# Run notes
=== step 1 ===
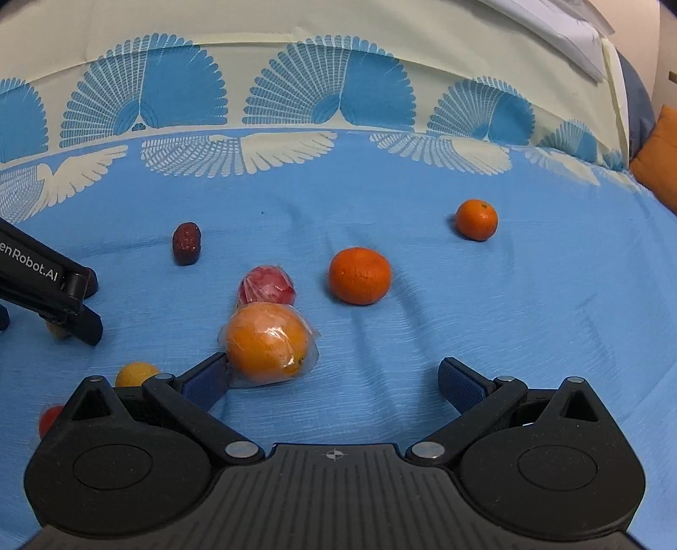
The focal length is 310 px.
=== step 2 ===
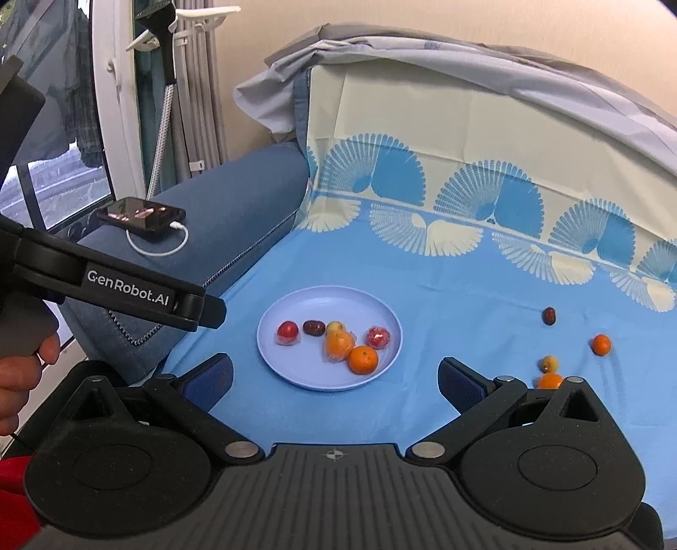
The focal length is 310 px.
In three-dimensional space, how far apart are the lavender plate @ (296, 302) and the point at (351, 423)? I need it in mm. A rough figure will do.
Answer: About 218 mm
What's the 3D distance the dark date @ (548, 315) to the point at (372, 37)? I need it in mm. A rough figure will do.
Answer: About 739 mm
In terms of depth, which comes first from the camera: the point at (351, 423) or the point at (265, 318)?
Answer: The point at (351, 423)
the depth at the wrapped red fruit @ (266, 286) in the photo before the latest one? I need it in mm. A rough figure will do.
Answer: About 163 mm
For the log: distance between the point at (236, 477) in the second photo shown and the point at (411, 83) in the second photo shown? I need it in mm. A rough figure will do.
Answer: About 786 mm
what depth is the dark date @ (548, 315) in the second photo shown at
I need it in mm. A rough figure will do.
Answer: About 451 mm
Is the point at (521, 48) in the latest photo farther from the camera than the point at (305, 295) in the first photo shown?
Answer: Yes
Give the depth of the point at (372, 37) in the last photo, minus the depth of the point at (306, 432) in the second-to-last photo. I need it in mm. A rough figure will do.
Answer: 485 mm
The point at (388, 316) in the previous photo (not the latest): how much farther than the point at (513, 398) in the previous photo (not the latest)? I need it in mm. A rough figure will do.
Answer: About 102 mm
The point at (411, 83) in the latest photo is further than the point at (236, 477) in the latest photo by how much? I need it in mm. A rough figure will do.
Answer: About 571 mm
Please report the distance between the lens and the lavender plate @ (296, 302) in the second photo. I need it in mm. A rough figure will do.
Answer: About 491 mm
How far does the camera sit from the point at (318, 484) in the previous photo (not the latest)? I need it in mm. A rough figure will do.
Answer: About 48 mm
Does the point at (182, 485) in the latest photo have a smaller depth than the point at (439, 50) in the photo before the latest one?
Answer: Yes
